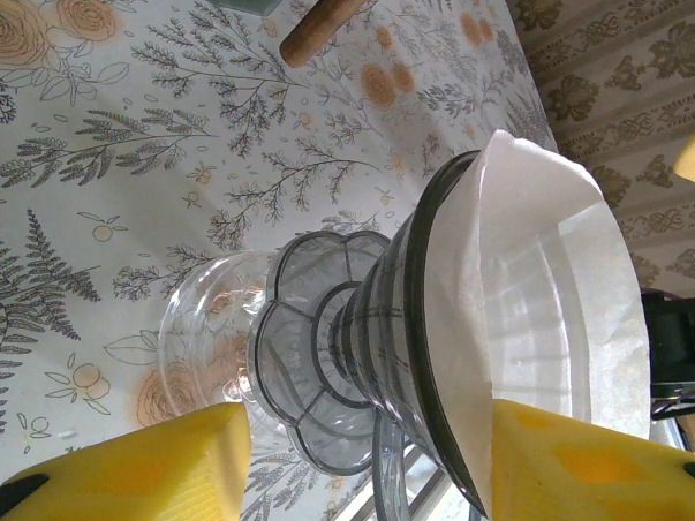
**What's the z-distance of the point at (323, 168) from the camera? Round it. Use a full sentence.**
In camera coordinates, the point at (323, 168) has a depth of 32 cm.

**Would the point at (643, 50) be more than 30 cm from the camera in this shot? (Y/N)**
Y

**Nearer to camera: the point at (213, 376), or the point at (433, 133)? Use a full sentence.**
Between the point at (213, 376) and the point at (433, 133), the one more in the foreground is the point at (213, 376).

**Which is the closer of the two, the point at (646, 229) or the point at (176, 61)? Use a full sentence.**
Measured from the camera, the closer of the point at (646, 229) and the point at (176, 61) is the point at (176, 61).

